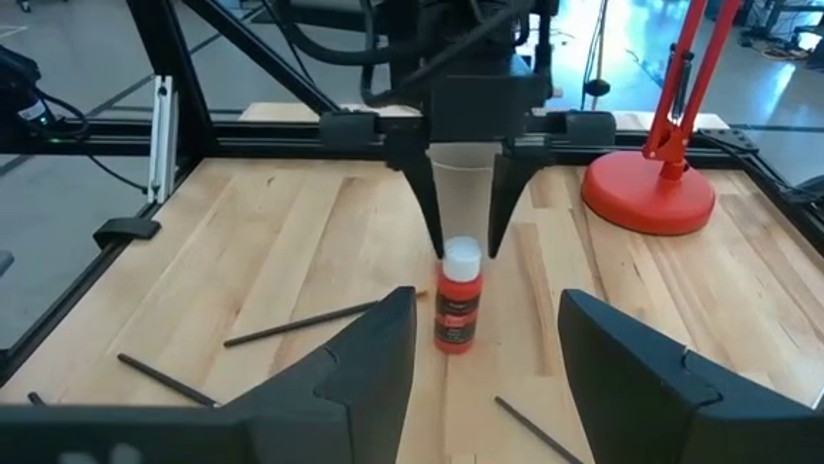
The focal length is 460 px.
forward reach from fingertips to the beige cup at (x=463, y=178):
263 millimeters.
the beige cup at (x=463, y=178) sideways distance from gripper:
2 millimeters to the left.
the red-brown paint bottle at (x=456, y=306) fingertip range:
228 millimeters.
